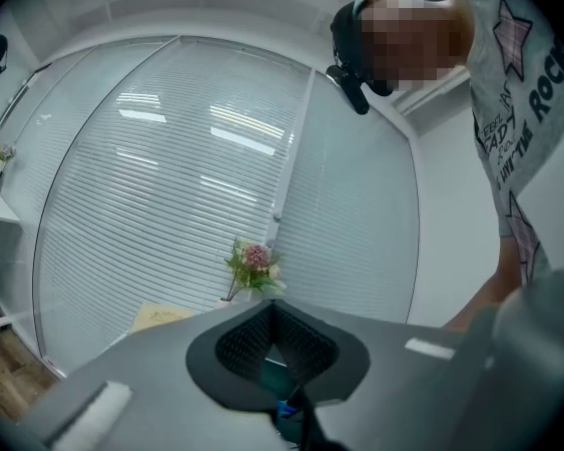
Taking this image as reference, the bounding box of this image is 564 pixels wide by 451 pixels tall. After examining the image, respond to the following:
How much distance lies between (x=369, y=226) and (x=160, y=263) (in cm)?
93.4

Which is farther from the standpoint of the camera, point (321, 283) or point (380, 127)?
point (380, 127)

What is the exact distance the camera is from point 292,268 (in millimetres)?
572

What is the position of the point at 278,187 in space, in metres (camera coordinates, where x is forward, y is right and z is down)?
(0.595, -0.012, -0.151)

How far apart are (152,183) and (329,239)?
29.06 inches

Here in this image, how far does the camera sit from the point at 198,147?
1.685 feet

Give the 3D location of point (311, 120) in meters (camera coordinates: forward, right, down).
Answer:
(0.725, 0.161, -0.570)

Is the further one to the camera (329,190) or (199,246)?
(329,190)

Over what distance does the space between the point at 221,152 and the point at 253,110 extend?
294 mm

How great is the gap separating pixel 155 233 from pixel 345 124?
1.127 meters

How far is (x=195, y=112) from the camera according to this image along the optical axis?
0.524 m

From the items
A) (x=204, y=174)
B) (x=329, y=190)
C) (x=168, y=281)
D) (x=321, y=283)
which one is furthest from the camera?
(x=329, y=190)

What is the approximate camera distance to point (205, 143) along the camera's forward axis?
0.525 meters

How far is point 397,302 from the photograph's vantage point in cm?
75.6

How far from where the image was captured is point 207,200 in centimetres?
50.3

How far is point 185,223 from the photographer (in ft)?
1.530

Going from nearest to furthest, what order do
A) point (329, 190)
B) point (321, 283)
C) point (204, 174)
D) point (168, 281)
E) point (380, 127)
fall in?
point (168, 281)
point (204, 174)
point (321, 283)
point (329, 190)
point (380, 127)

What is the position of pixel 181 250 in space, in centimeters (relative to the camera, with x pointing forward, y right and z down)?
(45.0, -33.9, 8.3)

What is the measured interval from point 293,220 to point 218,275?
34.4 cm

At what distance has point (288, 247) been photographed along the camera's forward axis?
1.898 feet

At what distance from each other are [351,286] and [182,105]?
1.149 m

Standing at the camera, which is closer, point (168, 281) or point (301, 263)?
point (168, 281)

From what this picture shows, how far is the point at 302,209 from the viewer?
621 millimetres
